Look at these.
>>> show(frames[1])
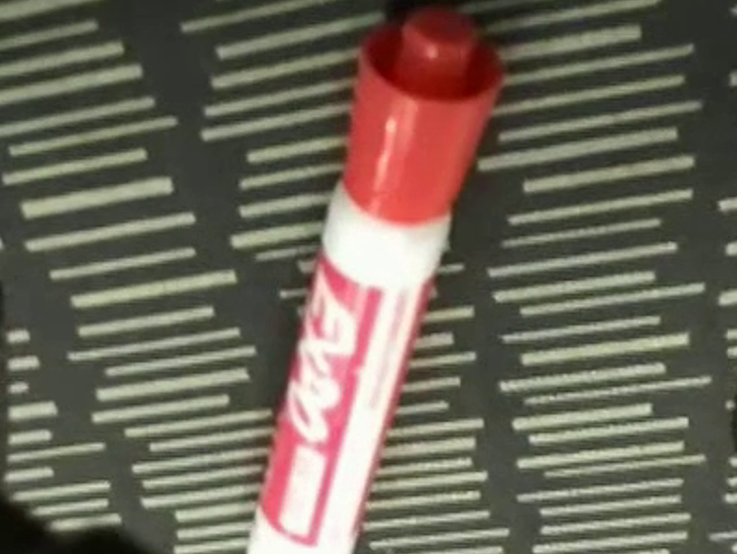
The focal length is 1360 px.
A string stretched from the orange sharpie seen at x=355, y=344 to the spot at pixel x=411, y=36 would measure 2 inches.
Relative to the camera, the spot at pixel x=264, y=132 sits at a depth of 8 inches.
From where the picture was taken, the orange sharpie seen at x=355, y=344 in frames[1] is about 8 inches away.
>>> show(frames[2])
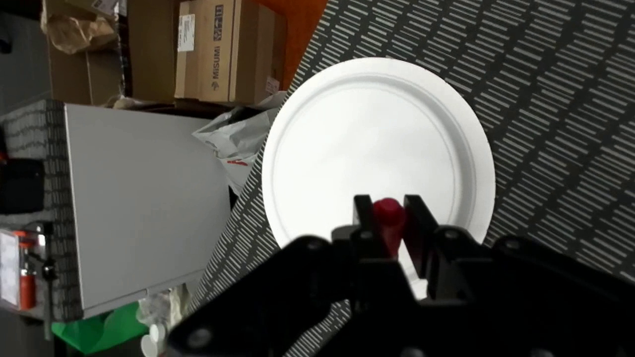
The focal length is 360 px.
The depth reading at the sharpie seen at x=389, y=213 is 6 inches.
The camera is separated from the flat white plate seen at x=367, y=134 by 15 inches.
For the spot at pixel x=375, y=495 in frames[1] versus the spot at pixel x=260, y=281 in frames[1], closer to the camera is the spot at pixel x=260, y=281 in frames[1].
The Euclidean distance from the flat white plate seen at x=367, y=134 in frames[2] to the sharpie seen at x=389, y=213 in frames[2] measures 9 inches.
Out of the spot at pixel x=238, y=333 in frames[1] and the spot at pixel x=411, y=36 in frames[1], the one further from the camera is the spot at pixel x=238, y=333 in frames[1].
